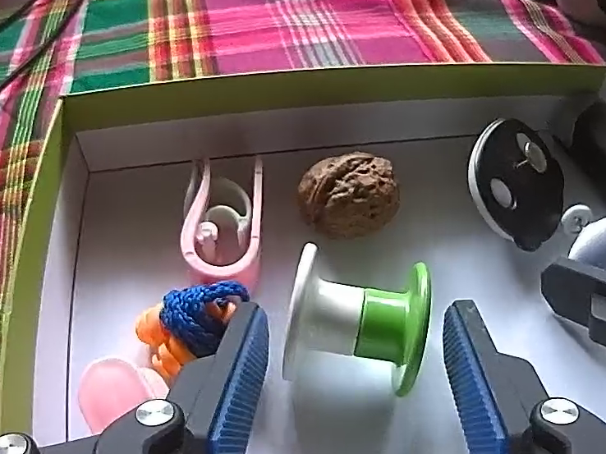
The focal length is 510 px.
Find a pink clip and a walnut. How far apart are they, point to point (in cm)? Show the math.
Pink clip: at (224, 220), depth: about 13.9 cm
Walnut: at (349, 195), depth: about 13.8 cm
Offset in the image plane: about 3.6 cm
Depth offset = 13.9 - 13.8 = 0.1 cm
Total distance = sqrt(offset in the image plane^2 + depth offset^2) = sqrt(3.6^2 + 0.1^2) = 3.6 cm
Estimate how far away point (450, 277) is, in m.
0.150
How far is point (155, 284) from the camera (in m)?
0.138
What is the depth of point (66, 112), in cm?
14.0
